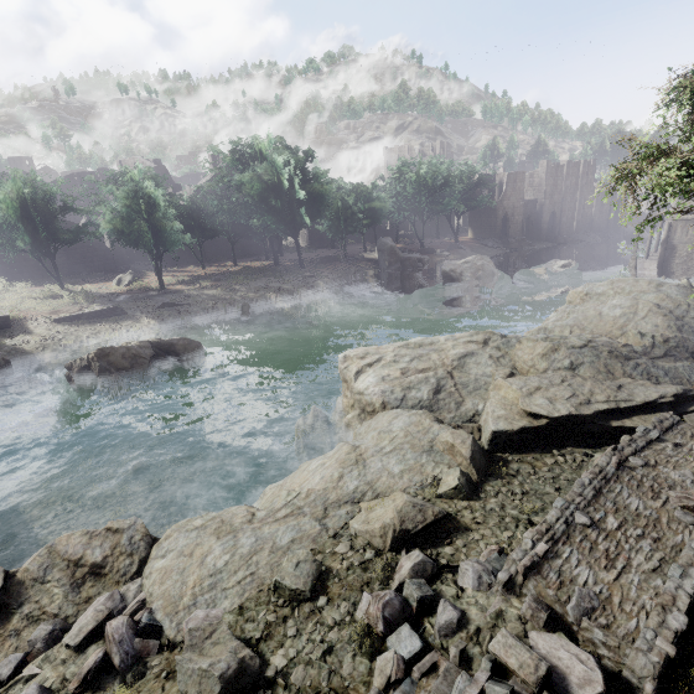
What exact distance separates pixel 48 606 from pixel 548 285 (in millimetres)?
43605

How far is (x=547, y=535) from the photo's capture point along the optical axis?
20.5 ft

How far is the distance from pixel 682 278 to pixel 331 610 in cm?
4363

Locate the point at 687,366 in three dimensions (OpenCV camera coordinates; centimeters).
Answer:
(1205, 66, 1344)

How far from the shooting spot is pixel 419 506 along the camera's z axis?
7461 mm

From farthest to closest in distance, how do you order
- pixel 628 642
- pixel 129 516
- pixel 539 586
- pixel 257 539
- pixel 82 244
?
1. pixel 82 244
2. pixel 129 516
3. pixel 257 539
4. pixel 539 586
5. pixel 628 642

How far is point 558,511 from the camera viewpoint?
6660 millimetres

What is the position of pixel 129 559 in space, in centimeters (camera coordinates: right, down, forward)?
(-429, 420, 826)

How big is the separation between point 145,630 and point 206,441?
9060 mm

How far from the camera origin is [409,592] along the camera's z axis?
6.03 metres

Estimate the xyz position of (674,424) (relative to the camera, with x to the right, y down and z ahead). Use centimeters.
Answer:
(780, 183, 909)

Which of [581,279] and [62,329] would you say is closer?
[62,329]

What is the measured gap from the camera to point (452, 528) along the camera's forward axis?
24.5 feet

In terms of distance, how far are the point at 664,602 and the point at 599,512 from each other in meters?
1.58

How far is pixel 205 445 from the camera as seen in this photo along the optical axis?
15106 mm

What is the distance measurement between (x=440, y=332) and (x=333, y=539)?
21.7 m

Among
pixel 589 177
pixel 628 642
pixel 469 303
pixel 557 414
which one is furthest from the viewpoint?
pixel 589 177

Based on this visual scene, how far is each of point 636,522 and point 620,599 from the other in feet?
5.20

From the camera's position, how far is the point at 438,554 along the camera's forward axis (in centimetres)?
696

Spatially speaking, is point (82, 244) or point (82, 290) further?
point (82, 244)

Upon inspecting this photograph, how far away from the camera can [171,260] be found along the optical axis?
152ft

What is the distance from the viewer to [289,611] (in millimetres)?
6323
